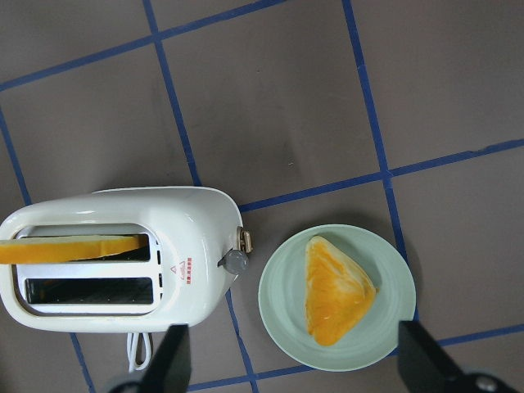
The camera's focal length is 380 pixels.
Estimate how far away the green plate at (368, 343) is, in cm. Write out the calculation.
Actual size ≈ 19.7 cm
Edge pixels: (300, 361), (372, 232)
Size in pixels = √((372 − 300)² + (361 − 232)²) = 148 px
Distance from the camera = focal length × actual size ÷ size in pixels = 380 × 19.7 ÷ 148 = 50.6 cm
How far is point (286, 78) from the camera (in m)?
0.475
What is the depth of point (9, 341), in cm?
57.8
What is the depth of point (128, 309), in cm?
36.6
